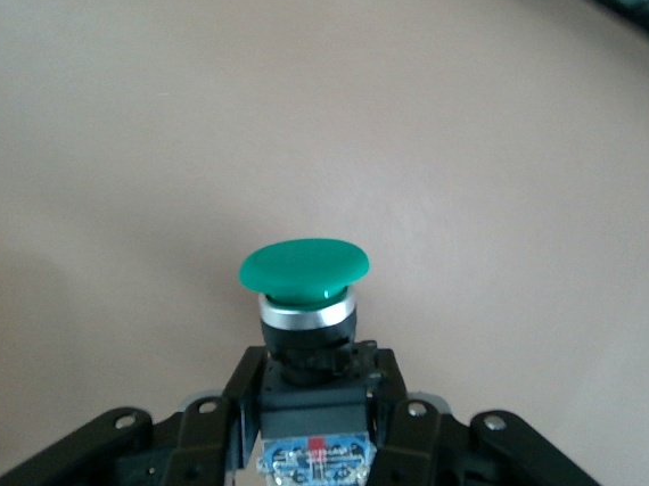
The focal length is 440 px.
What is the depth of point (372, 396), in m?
0.127
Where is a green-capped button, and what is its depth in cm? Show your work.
Pixel: (297, 272)
Opposite edges: (239, 277), (368, 269)
Size in the image = sqrt((368 - 239)**2 + (277 - 269)**2) = 129 px
True size ~ 3.8 cm
Depth = focal length * true size / size in the image = 440 * 3.8 / 129 = 13.0 cm
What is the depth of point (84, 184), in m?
0.367
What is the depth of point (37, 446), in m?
0.354
